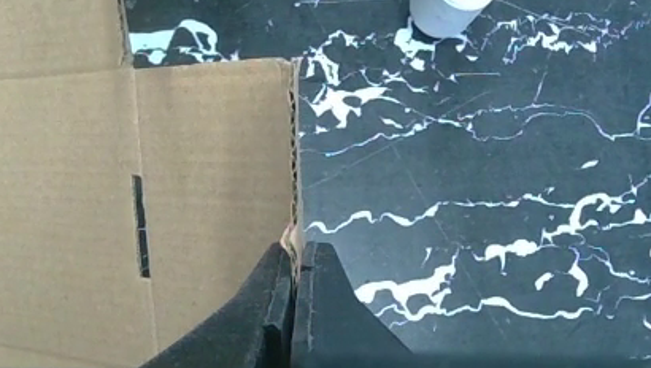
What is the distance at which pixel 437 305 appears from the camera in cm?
34.3

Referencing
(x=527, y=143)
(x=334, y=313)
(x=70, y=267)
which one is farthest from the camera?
(x=527, y=143)

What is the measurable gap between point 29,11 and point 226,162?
0.09 meters

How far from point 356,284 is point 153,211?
159 millimetres

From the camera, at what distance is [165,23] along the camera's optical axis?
0.34 m

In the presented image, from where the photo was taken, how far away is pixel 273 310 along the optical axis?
0.10 m

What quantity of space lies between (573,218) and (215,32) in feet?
0.69

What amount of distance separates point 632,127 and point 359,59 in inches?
6.19

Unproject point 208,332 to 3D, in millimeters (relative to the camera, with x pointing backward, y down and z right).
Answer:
(-94, 20, -16)

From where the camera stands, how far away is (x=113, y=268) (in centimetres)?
20.8

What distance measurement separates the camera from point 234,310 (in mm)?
103

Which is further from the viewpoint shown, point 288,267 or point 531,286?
point 531,286

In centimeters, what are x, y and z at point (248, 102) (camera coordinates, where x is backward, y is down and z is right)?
(-17.3, -2.1, -1.9)

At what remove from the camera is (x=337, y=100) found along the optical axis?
352 millimetres

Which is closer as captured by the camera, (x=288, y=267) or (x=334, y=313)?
(x=334, y=313)

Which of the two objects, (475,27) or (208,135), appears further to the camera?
(475,27)

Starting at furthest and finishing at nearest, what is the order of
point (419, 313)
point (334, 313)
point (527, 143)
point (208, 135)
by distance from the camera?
point (527, 143)
point (419, 313)
point (208, 135)
point (334, 313)

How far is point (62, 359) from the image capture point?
0.721 feet

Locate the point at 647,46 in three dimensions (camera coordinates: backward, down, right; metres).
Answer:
(-0.388, -0.078, 0.183)

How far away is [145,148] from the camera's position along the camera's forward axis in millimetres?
199

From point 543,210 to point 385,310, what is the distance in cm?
10.1

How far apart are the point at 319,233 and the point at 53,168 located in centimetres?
14.9

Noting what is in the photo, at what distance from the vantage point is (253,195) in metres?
0.17
